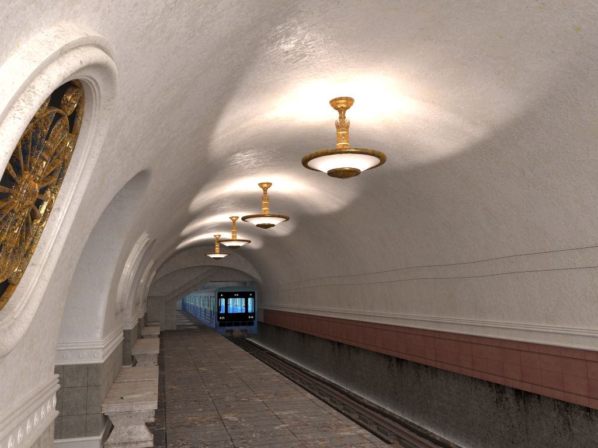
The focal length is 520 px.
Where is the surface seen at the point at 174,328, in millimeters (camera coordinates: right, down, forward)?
(-6295, 5263, 26149)

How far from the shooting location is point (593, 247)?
5.92m

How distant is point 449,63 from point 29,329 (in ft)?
14.4

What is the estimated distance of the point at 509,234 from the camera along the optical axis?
7163 millimetres

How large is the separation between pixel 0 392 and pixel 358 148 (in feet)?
14.2

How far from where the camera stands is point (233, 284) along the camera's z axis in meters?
34.6

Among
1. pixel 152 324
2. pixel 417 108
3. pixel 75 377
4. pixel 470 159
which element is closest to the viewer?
pixel 75 377

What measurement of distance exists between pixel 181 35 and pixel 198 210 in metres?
9.45

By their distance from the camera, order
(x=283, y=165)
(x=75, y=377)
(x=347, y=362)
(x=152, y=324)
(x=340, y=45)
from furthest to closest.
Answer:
(x=152, y=324) > (x=347, y=362) > (x=283, y=165) > (x=75, y=377) > (x=340, y=45)

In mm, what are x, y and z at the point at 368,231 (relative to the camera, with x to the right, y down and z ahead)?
(1504, 170, 11164)

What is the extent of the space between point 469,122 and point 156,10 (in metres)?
4.69

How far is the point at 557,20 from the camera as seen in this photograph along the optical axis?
4.19 metres

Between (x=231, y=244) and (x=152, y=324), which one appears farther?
(x=152, y=324)

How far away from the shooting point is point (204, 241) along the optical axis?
22.1 m

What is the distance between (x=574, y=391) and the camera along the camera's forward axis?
21.0 feet

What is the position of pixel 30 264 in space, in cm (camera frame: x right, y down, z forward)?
(-112, 17, 215)

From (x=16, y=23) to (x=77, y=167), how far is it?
101cm

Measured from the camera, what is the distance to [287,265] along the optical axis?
62.8ft

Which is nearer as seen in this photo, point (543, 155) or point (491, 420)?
point (543, 155)

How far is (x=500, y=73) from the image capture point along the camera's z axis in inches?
200

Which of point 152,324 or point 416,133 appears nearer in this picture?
point 416,133

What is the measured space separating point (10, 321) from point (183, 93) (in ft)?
7.33

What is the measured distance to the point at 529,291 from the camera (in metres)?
7.12
